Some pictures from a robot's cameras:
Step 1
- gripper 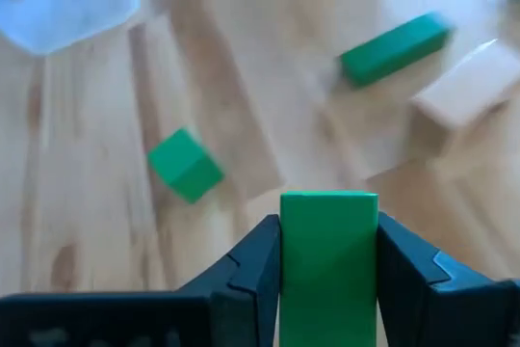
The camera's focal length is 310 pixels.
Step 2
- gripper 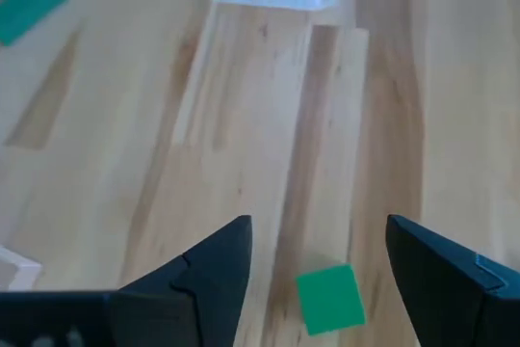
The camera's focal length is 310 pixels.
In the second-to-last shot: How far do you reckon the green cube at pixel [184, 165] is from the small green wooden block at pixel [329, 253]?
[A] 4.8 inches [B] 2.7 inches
[A]
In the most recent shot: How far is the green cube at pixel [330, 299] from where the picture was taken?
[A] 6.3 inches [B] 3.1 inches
[A]
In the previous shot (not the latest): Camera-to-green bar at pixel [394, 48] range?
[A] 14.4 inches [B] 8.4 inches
[B]
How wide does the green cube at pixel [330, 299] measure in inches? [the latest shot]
1.2 inches
